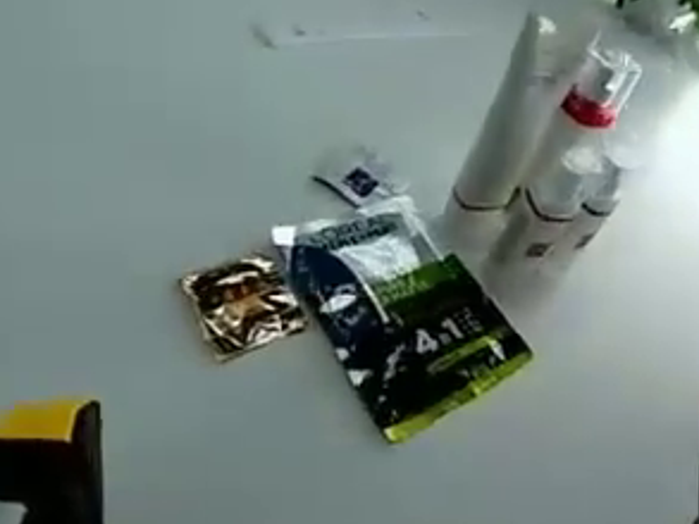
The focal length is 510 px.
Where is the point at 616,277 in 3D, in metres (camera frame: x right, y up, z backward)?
(0.222, -0.019, -0.382)

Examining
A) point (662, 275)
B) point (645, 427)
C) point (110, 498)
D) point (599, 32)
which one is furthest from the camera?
point (599, 32)

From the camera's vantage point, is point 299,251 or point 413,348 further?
point 299,251

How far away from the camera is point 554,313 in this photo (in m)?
0.348

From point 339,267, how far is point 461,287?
8.4 centimetres

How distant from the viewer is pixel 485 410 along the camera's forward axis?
29.2 centimetres

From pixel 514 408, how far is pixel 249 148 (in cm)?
27.4

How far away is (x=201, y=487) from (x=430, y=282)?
19.8 centimetres

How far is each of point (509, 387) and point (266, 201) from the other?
0.692 feet

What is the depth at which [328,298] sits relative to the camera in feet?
1.039

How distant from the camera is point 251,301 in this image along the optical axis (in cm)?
30.8

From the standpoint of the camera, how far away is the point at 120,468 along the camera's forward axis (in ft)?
0.758

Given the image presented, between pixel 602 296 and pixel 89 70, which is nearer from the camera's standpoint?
pixel 602 296

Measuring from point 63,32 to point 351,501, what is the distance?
1.695 ft

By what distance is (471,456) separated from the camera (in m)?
0.272

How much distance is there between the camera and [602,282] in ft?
1.231

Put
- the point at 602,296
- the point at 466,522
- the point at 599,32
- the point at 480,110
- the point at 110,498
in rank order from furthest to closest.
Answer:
the point at 599,32 > the point at 480,110 > the point at 602,296 > the point at 466,522 > the point at 110,498

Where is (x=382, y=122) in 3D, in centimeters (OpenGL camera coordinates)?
(3.0, 12.6, -44.5)

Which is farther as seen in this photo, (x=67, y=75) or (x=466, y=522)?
(x=67, y=75)

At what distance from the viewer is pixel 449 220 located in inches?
14.54

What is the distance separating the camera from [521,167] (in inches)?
12.68

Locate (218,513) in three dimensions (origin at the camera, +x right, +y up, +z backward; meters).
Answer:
(-0.069, -0.130, -0.230)

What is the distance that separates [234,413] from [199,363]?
0.036 metres
